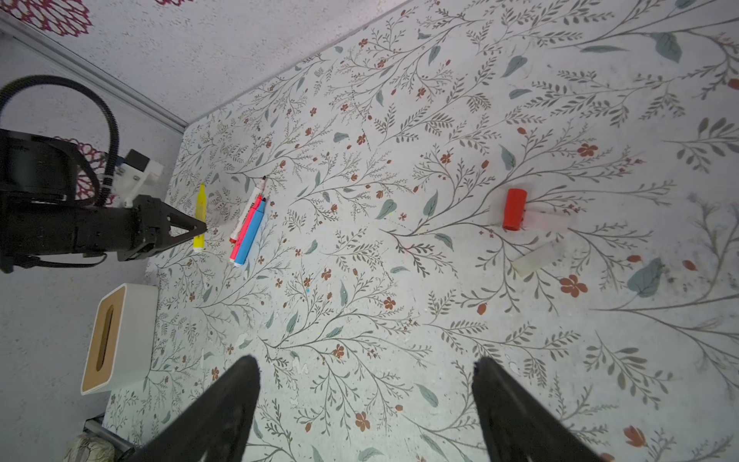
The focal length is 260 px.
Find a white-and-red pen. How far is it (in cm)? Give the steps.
Location: (263, 185)
Opposite edges: (230, 241), (265, 176)
Span in the image = sqrt((265 - 230)**2 + (241 - 176)**2) = 74 px
Physical span ~ 13.1 cm
Depth = focal length * physical span / span in the image = 260 * 13.1 / 74 = 46.0 cm
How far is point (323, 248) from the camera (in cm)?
38.3
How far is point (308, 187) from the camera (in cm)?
43.5
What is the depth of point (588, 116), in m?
0.26
